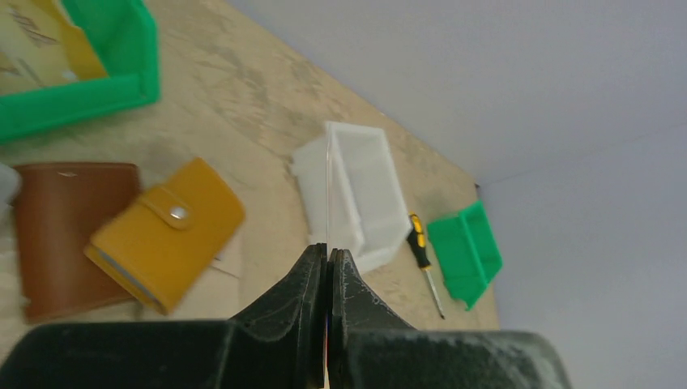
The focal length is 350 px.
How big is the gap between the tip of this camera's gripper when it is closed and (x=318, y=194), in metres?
0.272

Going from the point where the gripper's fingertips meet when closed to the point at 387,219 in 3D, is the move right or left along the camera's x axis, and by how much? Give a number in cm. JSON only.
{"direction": "right", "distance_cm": 6.2}

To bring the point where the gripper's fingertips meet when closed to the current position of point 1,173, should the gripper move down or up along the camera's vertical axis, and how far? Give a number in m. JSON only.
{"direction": "up", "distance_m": 0.038}

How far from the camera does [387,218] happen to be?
1.581 ft

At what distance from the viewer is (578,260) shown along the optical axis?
0.768 meters

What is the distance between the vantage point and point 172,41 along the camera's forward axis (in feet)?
1.188

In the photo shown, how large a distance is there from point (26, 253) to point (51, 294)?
31 millimetres

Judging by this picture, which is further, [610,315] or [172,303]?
[610,315]

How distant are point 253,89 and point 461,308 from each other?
0.542 metres

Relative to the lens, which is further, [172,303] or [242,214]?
[242,214]

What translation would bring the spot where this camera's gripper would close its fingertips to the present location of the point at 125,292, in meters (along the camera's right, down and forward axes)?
(-0.153, 0.045, 0.101)

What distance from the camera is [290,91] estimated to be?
48.1 cm

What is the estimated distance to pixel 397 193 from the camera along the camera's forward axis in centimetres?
47.3

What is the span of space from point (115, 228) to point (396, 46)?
0.439 m

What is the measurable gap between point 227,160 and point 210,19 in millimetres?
176

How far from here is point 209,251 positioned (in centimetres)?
28.1

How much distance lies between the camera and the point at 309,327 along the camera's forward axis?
0.072 m

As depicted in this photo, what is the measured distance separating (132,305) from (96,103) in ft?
0.510

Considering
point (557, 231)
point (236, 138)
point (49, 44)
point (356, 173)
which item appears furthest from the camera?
point (557, 231)

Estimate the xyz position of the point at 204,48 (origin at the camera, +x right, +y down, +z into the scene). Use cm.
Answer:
(-16.1, -16.6, 39.0)

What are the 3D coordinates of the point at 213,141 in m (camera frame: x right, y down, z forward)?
(-0.141, -0.057, 0.366)

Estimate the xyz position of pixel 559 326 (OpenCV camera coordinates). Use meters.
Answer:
(0.464, 0.285, 0.759)

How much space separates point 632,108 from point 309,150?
642 mm

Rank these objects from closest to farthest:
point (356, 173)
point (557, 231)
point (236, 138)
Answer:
point (236, 138) < point (356, 173) < point (557, 231)

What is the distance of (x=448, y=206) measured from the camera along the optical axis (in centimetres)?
76.6

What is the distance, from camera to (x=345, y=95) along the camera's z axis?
1.912ft

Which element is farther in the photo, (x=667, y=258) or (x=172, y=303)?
(x=667, y=258)
